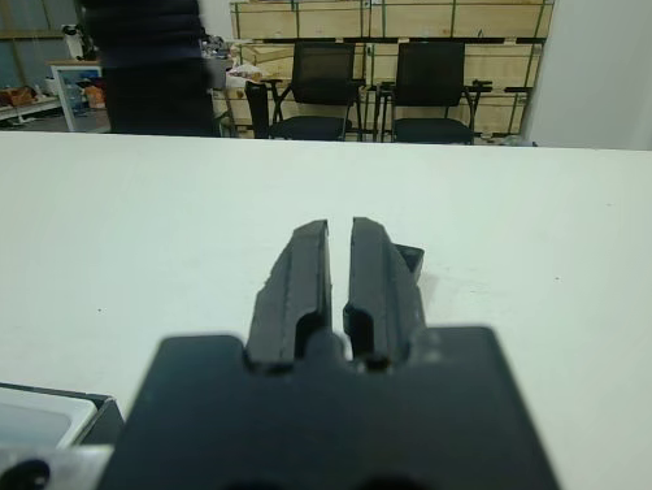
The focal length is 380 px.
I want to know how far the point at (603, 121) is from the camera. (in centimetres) approximately 221.2 centimetres
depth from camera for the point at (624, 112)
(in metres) approximately 2.156 metres
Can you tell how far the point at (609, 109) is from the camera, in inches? approximately 85.8 inches
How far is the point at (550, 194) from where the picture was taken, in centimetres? approximately 40.8 centimetres
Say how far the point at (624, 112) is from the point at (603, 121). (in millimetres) approximately 109 millimetres
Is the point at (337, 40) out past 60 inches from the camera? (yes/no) yes
